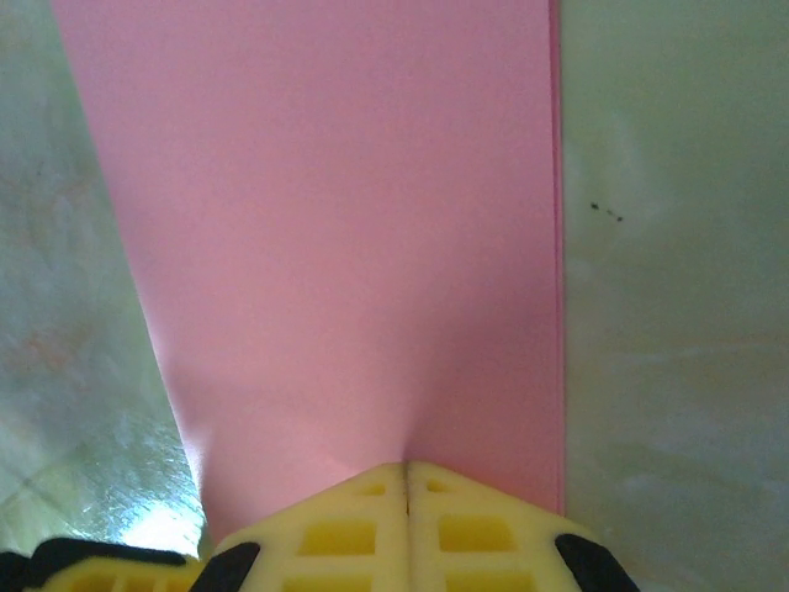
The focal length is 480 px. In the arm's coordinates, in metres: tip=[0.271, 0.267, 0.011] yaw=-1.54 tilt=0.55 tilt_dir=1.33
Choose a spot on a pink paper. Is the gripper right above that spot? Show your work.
Pink paper: at (329, 172)
Going straight down, the gripper lands at: (411, 480)
Gap right in the picture ≈ -0.014 m
Gap up in the picture ≈ 0.059 m
Picture right, in the arm's axes = (cos(yaw), sin(yaw)) = (cos(-1.54), sin(-1.54)) = (0.031, -1.000)
Picture up, in the arm's axes = (-sin(yaw), cos(yaw)) = (1.000, 0.031)
Move = gap right × picture right + gap up × picture up = -0.014 × (0.031, -1.000) + 0.059 × (1.000, 0.031) = (0.059, 0.016) m
New position = tip + move = (0.271, 0.267) + (0.059, 0.016) = (0.330, 0.283) m
Length of the move = √(0.059² + 0.016²) = 0.061 m
Lined up (within 0.02 m)? 0.061 ≥ 0.02, so no
